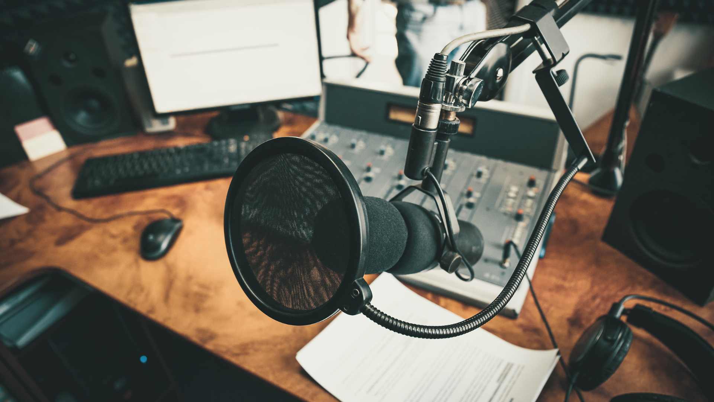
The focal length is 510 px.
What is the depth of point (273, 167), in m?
0.445
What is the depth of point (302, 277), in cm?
44.1
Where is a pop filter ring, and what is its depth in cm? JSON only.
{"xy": [355, 215], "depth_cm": 38.6}
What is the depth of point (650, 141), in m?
0.691
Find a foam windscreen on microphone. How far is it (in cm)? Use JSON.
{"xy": [377, 237], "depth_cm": 42.3}
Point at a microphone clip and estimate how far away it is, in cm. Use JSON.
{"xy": [446, 220], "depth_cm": 47.7}
